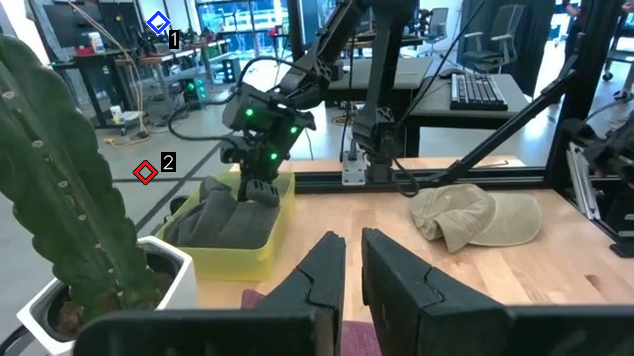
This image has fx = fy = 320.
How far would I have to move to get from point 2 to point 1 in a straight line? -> 2.45 metres
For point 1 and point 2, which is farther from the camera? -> point 1
